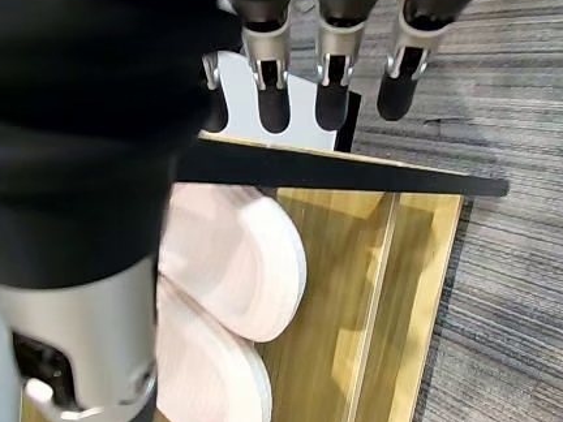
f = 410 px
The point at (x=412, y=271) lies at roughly 60.5 centimeters from the camera.
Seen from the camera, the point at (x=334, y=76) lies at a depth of 16.8 centimeters.
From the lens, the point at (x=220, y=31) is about 5.7 centimeters away.
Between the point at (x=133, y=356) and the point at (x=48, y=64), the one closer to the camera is the point at (x=48, y=64).
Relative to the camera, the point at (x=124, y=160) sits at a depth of 5.1 centimeters.
